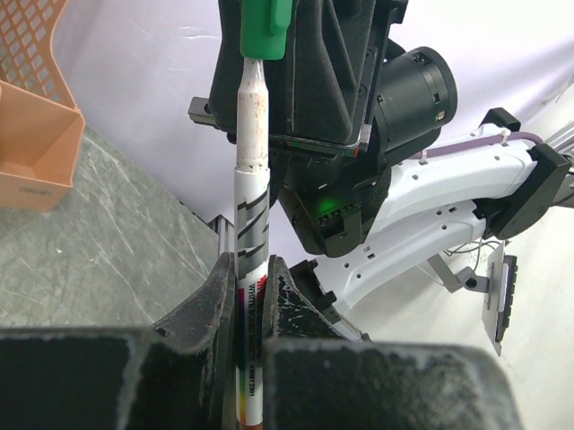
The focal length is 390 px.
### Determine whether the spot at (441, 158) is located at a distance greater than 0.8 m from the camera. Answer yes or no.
no

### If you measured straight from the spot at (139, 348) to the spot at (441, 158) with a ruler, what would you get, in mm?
357 mm

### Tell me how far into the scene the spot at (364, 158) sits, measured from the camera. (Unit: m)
0.27 m

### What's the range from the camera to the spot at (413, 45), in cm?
68 cm

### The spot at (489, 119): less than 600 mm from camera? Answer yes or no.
yes

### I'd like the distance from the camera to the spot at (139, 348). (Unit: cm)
3 cm

